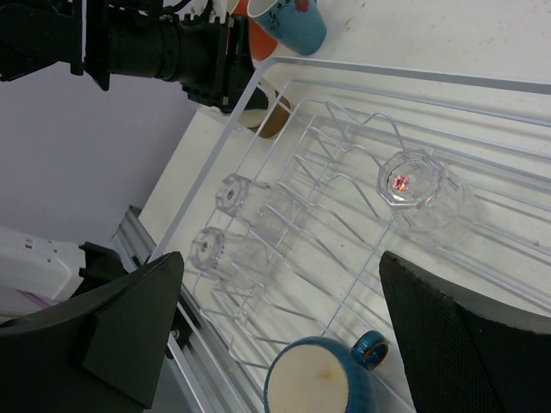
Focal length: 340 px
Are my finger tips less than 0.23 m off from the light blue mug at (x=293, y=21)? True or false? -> False
